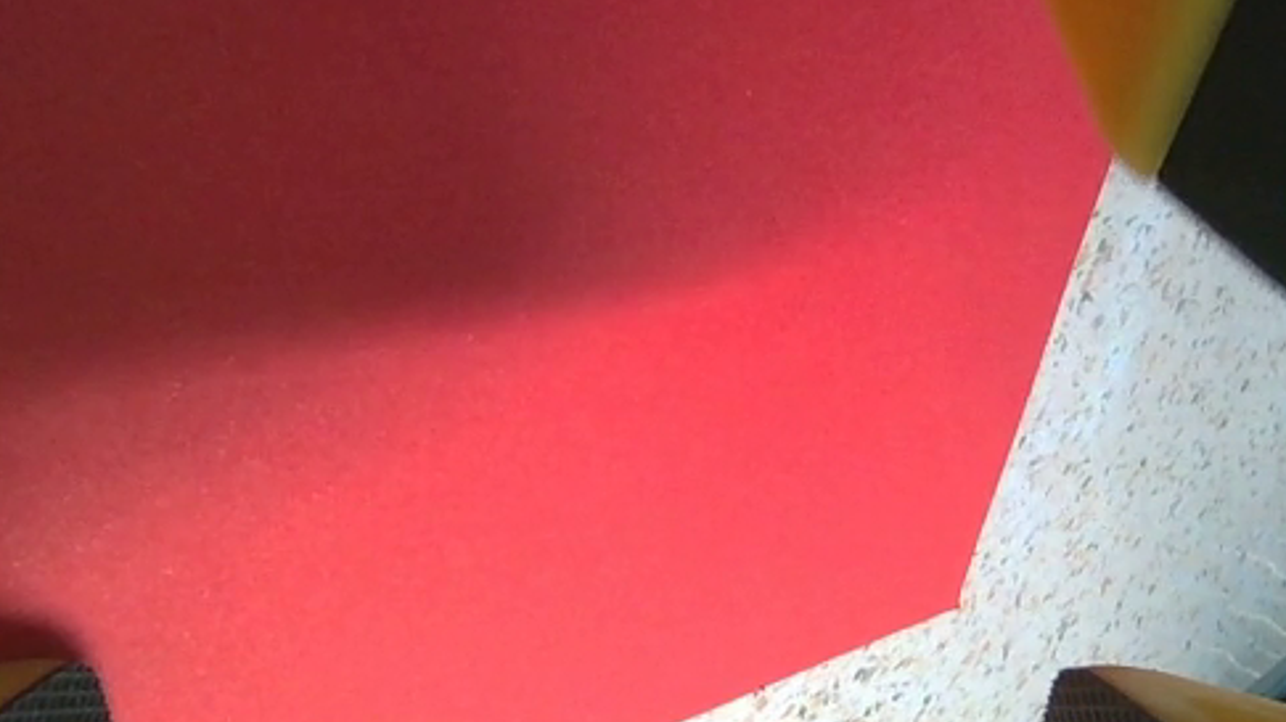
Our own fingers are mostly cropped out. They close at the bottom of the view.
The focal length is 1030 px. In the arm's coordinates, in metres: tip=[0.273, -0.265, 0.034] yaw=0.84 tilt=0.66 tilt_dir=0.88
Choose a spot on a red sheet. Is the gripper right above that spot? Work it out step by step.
Red sheet: pixel (398, 220)
Where the gripper would land: (423, 567)
Error right in the image ≈ -0.001 m
Error up in the image ≈ 0.040 m
Image right, in the arm's axes = (cos(yaw), sin(yaw)) = (cos(0.84), sin(0.84)) = (0.667, 0.745)
Image up, in the arm's axes = (-sin(yaw), cos(yaw)) = (-0.745, 0.667)
Move = error right × image right + error up × image up = -0.001 × (0.667, 0.745) + 0.040 × (-0.745, 0.667) = (-0.030, 0.026) m
Goal = tip + move = (0.273, -0.265) + (-0.030, 0.026) = (0.243, -0.239) m
Distance to move = √((-0.030)² + 0.026²) = 0.040 m
Lined up (within 0.02 m)? 0.040 ≥ 0.02, so no
